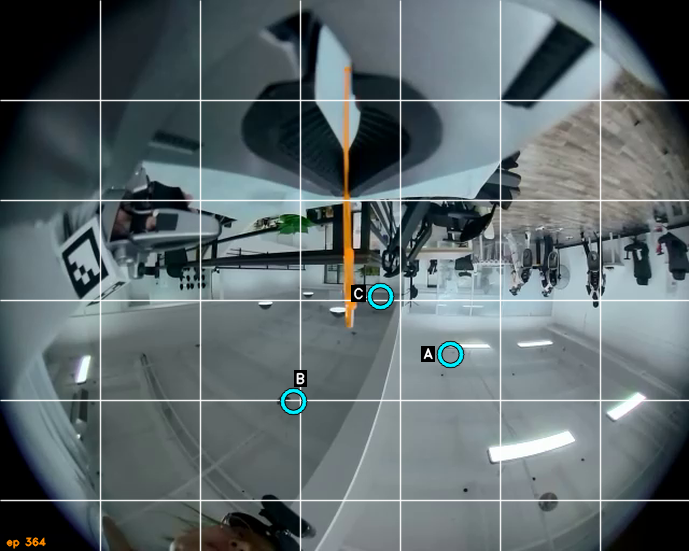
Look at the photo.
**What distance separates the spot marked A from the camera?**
4.22 m

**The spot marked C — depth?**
6.58 m

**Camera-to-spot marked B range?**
2.65 m

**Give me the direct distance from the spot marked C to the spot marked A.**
3.37 m

